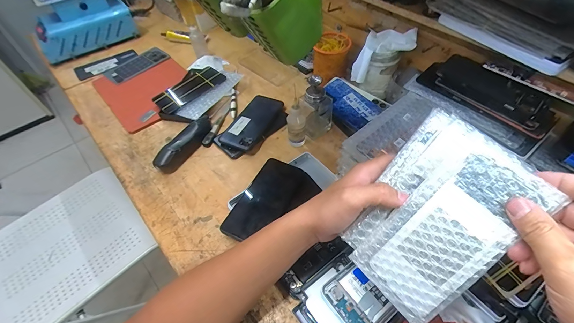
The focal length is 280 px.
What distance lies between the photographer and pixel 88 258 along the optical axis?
2.328 ft

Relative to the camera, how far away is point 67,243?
738mm

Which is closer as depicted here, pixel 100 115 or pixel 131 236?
pixel 100 115

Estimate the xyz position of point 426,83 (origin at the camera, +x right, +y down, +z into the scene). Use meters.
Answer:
(0.241, -0.133, 0.465)

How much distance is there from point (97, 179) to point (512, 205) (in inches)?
37.94

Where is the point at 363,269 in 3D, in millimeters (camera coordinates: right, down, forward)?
(79, 110, 276)

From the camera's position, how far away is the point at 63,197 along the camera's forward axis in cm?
81.1

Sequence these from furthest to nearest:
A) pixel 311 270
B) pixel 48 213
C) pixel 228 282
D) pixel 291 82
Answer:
pixel 48 213, pixel 291 82, pixel 311 270, pixel 228 282

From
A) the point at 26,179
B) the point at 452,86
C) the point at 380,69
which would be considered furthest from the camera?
the point at 26,179

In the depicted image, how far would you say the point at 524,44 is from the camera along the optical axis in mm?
331

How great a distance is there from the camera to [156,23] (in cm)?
86.6

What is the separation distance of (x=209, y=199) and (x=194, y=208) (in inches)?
1.11

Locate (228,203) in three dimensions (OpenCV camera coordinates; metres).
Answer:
(-0.096, 0.071, 0.462)

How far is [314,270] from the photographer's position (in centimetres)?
37.1

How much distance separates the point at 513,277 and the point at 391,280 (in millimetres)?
177

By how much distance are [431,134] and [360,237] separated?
129mm

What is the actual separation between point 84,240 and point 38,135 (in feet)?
3.075

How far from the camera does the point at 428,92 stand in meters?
0.454

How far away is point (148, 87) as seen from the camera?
2.472 feet

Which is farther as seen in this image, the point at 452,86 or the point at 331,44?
the point at 331,44

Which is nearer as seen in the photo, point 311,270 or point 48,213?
point 311,270

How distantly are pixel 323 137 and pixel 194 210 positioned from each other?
279 millimetres

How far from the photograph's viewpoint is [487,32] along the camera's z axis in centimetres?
35.9
